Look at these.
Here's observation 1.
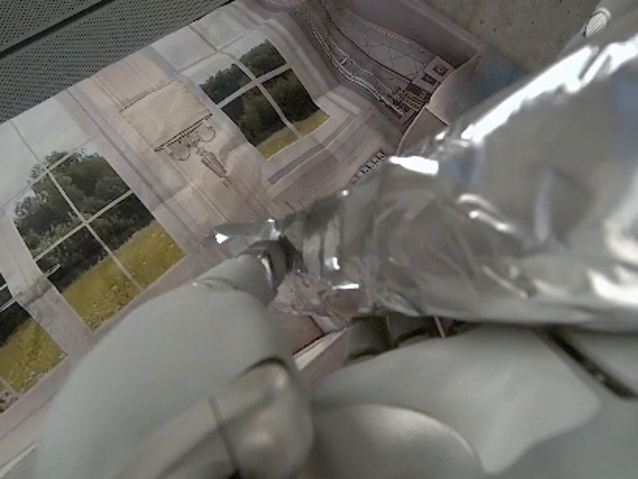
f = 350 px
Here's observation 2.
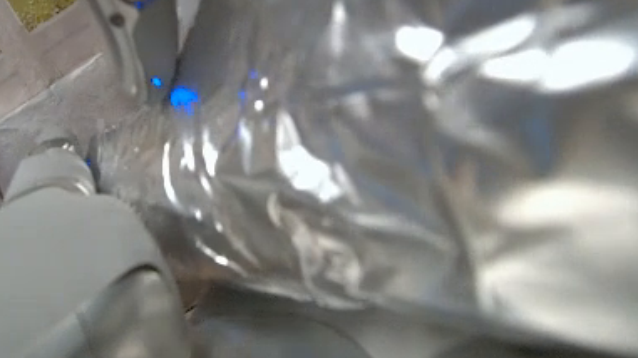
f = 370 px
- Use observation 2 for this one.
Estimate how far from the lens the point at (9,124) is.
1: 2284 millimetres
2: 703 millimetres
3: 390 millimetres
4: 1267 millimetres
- 3
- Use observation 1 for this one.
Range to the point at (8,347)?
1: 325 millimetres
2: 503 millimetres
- 2
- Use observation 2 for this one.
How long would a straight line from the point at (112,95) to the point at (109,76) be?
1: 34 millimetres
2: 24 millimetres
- 2
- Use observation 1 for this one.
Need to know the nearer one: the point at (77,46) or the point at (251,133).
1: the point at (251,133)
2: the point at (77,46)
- 1
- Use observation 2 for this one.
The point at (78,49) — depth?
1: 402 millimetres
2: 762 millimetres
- 1
